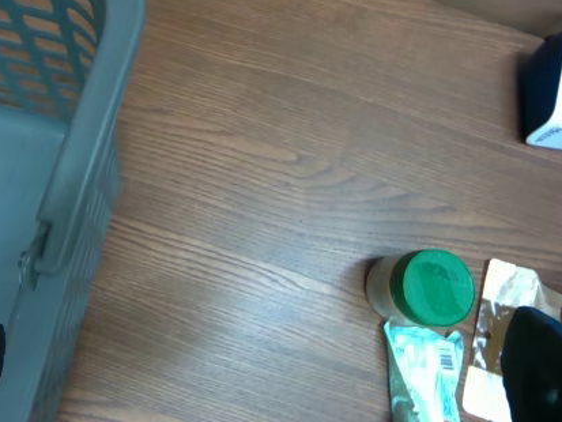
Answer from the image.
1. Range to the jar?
around 37.5cm
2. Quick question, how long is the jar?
around 9.7cm
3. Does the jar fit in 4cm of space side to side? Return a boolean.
false
